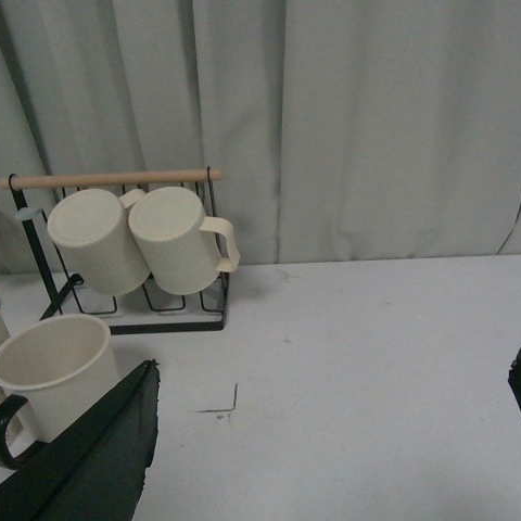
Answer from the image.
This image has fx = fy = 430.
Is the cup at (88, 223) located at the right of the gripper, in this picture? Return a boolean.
false
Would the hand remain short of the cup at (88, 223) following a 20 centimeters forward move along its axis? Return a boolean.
true
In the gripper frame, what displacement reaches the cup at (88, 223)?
left by 19.7 centimeters / down by 10.4 centimeters / forward by 30.6 centimeters
